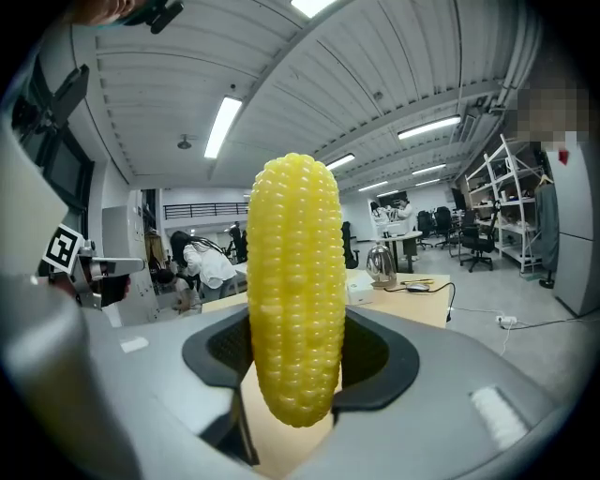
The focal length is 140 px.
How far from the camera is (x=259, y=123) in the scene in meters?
1.808

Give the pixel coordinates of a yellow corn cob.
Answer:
[294, 291]

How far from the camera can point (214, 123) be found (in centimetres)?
122.1

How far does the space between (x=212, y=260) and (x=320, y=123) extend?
2554 millimetres

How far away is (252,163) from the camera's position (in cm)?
298.4

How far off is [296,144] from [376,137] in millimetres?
1736

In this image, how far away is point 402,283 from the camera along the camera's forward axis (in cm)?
58.8

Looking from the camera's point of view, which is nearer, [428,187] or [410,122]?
[410,122]

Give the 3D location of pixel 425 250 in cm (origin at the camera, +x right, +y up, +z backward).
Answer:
(349.9, -46.4, -320.6)

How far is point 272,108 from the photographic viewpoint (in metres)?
1.563

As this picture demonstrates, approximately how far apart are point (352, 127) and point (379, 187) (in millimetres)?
3380

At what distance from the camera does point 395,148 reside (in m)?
2.929

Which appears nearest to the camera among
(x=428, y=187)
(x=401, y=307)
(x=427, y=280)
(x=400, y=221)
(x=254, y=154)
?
(x=401, y=307)

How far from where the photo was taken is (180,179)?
2.641m

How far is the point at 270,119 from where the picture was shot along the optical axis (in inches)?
69.88

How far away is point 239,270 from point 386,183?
5.495 m

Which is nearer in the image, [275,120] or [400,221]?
[275,120]

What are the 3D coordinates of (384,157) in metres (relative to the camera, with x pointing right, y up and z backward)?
(2.418, 2.217, -3.413)
